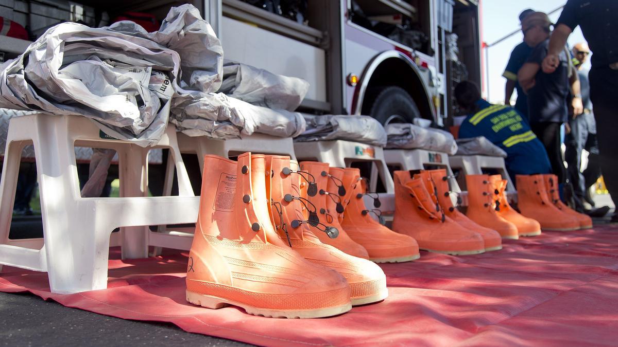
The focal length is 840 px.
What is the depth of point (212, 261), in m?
1.631
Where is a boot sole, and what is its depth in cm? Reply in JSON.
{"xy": [262, 311], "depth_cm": 153.7}
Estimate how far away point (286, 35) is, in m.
2.808
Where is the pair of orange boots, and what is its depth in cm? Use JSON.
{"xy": [271, 245], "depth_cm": 162.1}
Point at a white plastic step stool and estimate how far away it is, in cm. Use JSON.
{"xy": [222, 151], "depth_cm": 212.0}
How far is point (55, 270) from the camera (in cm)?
170.2
